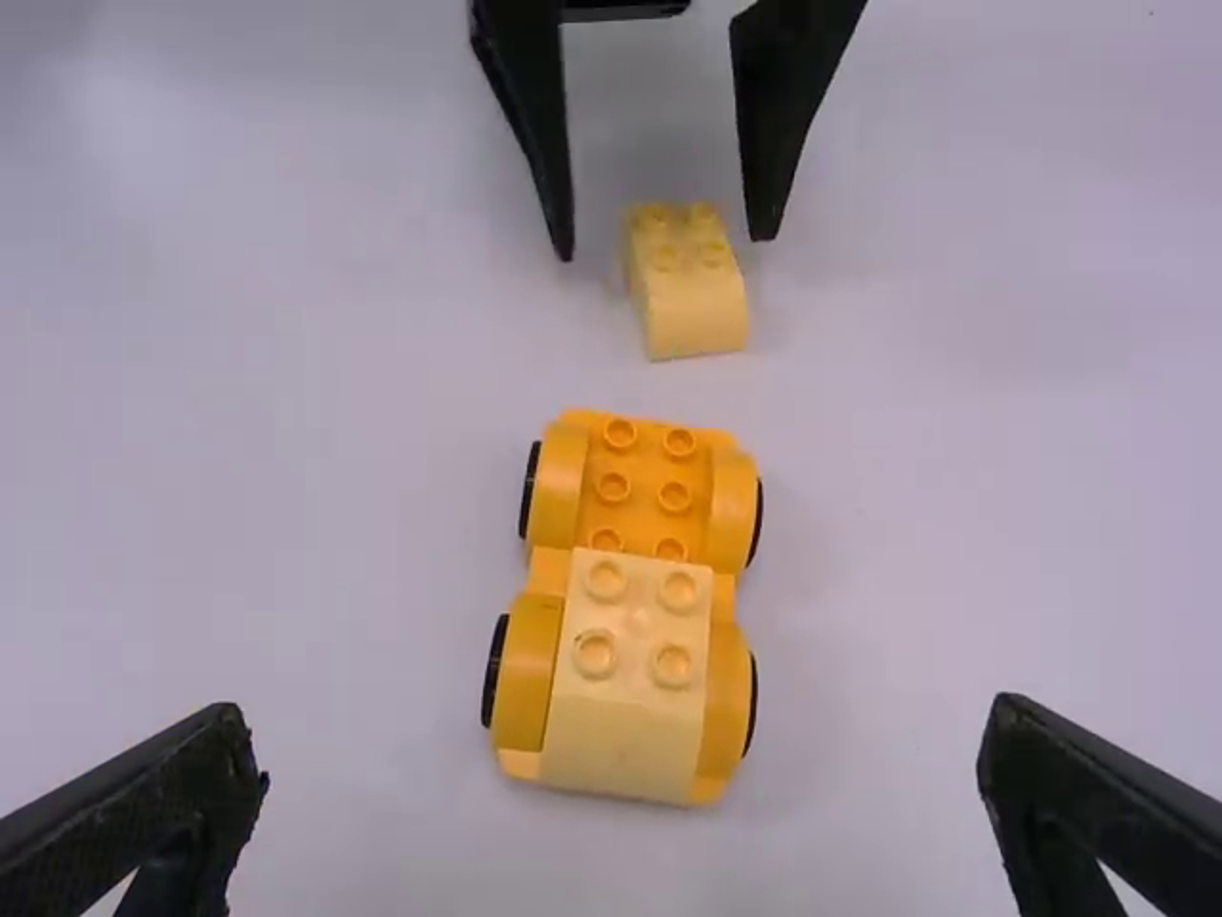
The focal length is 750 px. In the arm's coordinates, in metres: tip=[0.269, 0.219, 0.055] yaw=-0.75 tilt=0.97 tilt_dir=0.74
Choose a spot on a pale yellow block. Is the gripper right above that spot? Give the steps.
Pale yellow block: pixel (631, 686)
Going straight down, the gripper lands at: (570, 811)
Error right in the image ≈ 0.008 m
Error up in the image ≈ 0.020 m
Image right, in the arm's axes = (cos(yaw), sin(yaw)) = (cos(-0.75), sin(-0.75)) = (0.732, -0.682)
Image up, in the arm's axes = (-sin(yaw), cos(yaw)) = (0.682, 0.732)
Move = error right × image right + error up × image up = 0.008 × (0.732, -0.682) + 0.020 × (0.682, 0.732) = (0.019, 0.009) m
Goal = tip + move = (0.269, 0.219) + (0.019, 0.009) = (0.288, 0.228) m
Distance to move = √(0.019² + 0.009²) = 0.021 m
Lined up (within 0.02 m)? 0.021 ≥ 0.02, so no
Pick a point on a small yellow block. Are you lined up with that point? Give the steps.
Small yellow block: pixel (680, 266)
Going straight down, the gripper lands at: (570, 811)
Error right in the image ≈ 0.027 m
Error up in the image ≈ 0.153 m
Image right, in the arm's axes = (cos(yaw), sin(yaw)) = (cos(-0.75), sin(-0.75)) = (0.732, -0.682)
Image up, in the arm's axes = (-sin(yaw), cos(yaw)) = (0.682, 0.732)
Move = error right × image right + error up × image up = 0.027 × (0.732, -0.682) + 0.153 × (0.682, 0.732) = (0.124, 0.094) m
Goal = tip + move = (0.269, 0.219) + (0.124, 0.094) = (0.393, 0.313) m
Distance to move = √(0.124² + 0.094²) = 0.156 m
Lined up (within 0.02 m)? 0.156 ≥ 0.02, so no
